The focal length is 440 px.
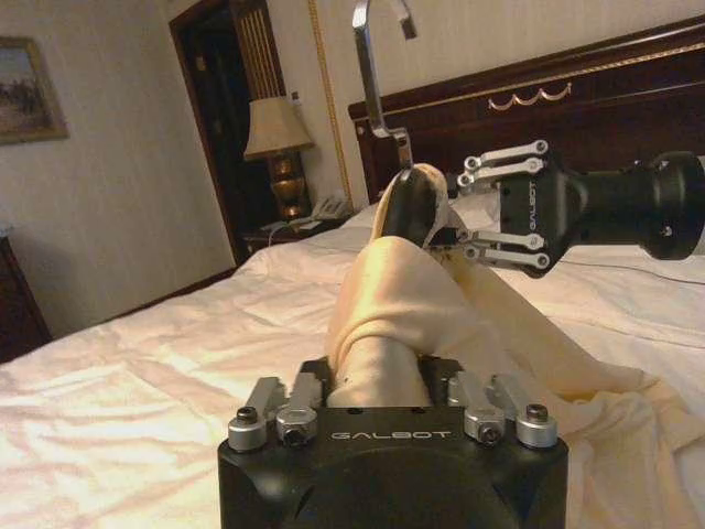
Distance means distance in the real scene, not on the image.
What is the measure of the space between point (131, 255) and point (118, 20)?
1731mm

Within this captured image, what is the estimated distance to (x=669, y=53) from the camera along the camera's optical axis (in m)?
1.469

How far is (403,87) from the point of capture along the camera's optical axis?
2.228 metres

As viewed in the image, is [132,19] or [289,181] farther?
[132,19]

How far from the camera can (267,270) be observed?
69.29 inches

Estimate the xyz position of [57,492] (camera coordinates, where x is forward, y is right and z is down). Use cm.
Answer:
(68.0, -47.1, 35.1)

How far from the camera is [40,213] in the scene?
2.896m

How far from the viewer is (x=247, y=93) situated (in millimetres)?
3465

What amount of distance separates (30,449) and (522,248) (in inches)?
37.92

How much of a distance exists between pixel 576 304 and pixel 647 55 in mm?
1173

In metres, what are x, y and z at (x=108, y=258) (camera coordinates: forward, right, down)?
(3.234, -1.851, -0.089)

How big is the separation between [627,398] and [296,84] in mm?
2642

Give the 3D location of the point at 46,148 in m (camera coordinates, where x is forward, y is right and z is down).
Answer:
(2.893, -2.078, -0.823)

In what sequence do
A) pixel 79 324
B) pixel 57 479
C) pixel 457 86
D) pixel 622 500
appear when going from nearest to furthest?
pixel 622 500 < pixel 57 479 < pixel 457 86 < pixel 79 324

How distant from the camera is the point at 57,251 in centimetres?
298.8

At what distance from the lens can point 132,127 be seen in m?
3.285

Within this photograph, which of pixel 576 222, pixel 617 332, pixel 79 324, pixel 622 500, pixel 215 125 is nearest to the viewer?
pixel 576 222

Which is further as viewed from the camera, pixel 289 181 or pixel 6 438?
pixel 289 181

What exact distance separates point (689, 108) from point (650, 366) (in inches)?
49.74

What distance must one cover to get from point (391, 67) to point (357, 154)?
0.535 metres

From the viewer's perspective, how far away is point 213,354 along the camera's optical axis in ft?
3.491

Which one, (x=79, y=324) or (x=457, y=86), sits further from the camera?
(x=79, y=324)

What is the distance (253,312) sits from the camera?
1.306 metres
